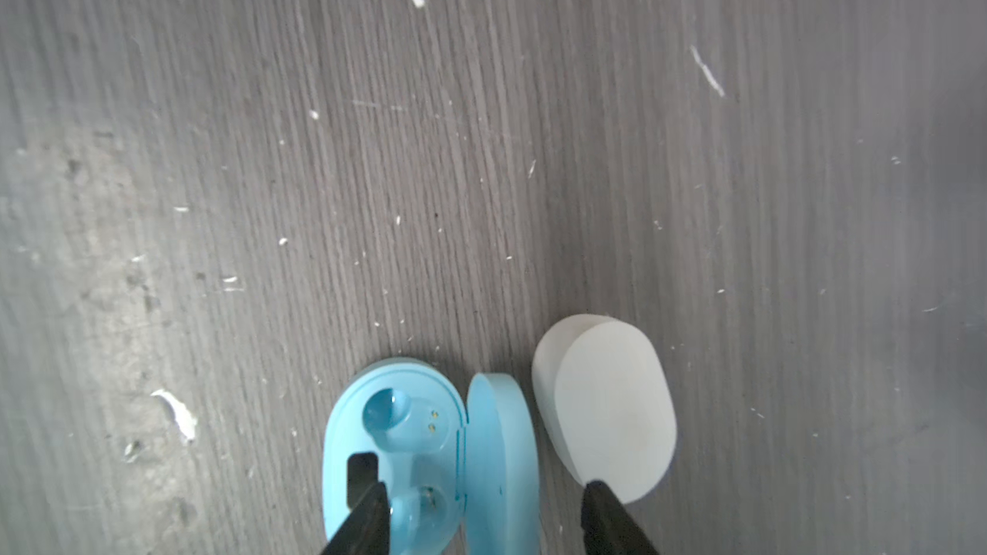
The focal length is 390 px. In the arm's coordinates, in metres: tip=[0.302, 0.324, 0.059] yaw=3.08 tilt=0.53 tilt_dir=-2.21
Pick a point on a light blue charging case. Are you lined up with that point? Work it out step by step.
Light blue charging case: at (393, 470)
Where the gripper would land: (486, 501)
Gap right in the image ≈ -0.019 m
Gap up in the image ≈ -0.002 m
Image right, in the arm's axes = (cos(yaw), sin(yaw)) = (cos(3.08), sin(3.08)) = (-0.998, 0.062)
Image up, in the arm's axes = (-sin(yaw), cos(yaw)) = (-0.062, -0.998)
Move = gap right × image right + gap up × image up = -0.019 × (-0.998, 0.062) + (-0.002) × (-0.062, -0.998) = (0.019, 0.001) m
New position = tip + move = (0.302, 0.324) + (0.019, 0.001) = (0.321, 0.325) m
Length of the move = √(0.019² + 0.001²) = 0.019 m
Lined up (within 0.02 m)? 0.019 < 0.02, so yes
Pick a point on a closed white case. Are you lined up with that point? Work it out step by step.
Closed white case: at (611, 408)
Where the gripper would land: (486, 501)
Gap right in the image ≈ 0.046 m
Gap up in the image ≈ 0.010 m
Image right, in the arm's axes = (cos(yaw), sin(yaw)) = (cos(3.08), sin(3.08)) = (-0.998, 0.062)
Image up, in the arm's axes = (-sin(yaw), cos(yaw)) = (-0.062, -0.998)
Move = gap right × image right + gap up × image up = 0.046 × (-0.998, 0.062) + 0.010 × (-0.062, -0.998) = (-0.047, -0.007) m
New position = tip + move = (0.302, 0.324) + (-0.047, -0.007) = (0.255, 0.317) m
Length of the move = √((-0.047)² + (-0.007)²) = 0.048 m
Lined up (within 0.02 m)? 0.048 ≥ 0.02, so no
